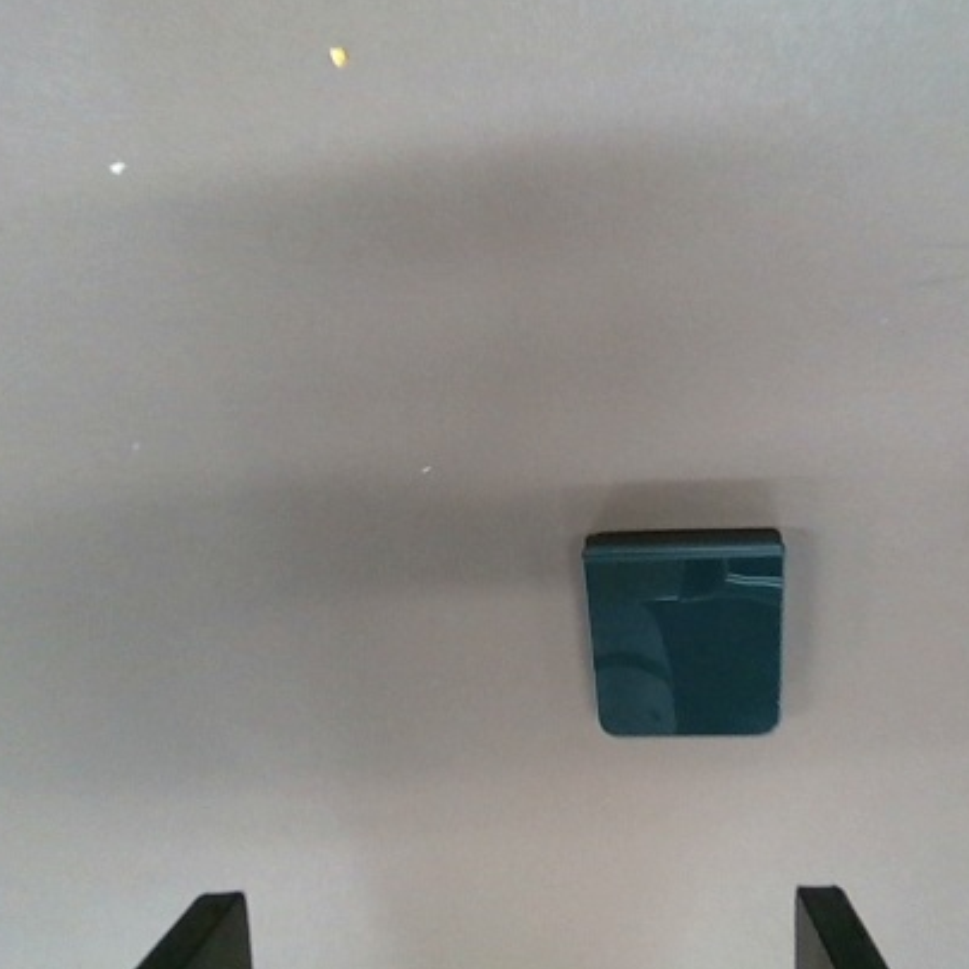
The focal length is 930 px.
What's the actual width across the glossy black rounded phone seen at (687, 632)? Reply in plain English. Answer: The glossy black rounded phone seen at (687, 632) measures 6.9 centimetres across.
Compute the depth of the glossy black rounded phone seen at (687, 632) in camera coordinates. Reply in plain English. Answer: The z-distance from the camera to the glossy black rounded phone seen at (687, 632) is 33.8 centimetres.
